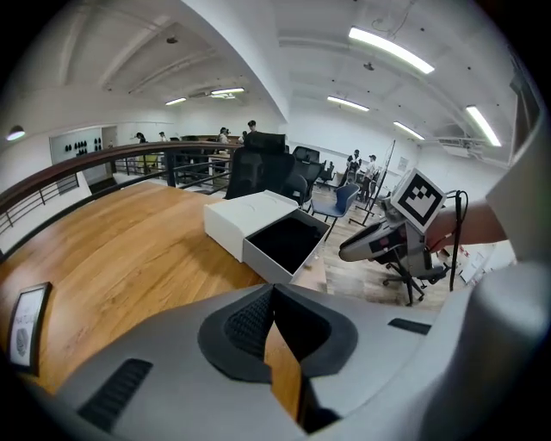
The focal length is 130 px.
Query: Need the closer of the point at (x=383, y=138) and the point at (x=379, y=283) to the camera.
Result: point at (x=379, y=283)
Query: How far away does the point at (x=184, y=236) sit from the point where this was shot (cm)? Digits only.
Result: 30.2
Query: If I'm looking through this camera, how far away is the point at (x=300, y=126) (cm)? Digits only.
Result: 398.9
Query: Does the camera see the point at (x=203, y=146) at a greater distance than the point at (x=260, y=219)? Return a boolean.
Result: True
